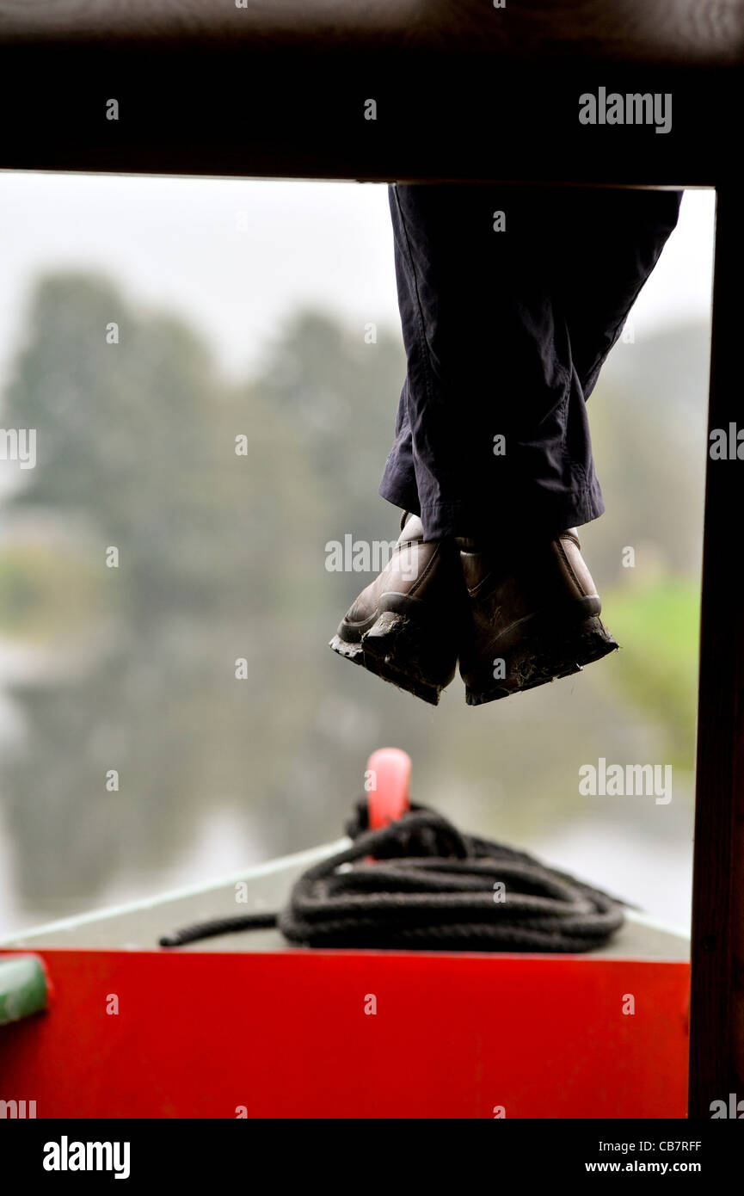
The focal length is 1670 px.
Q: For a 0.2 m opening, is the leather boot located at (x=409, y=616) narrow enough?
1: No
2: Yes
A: 2
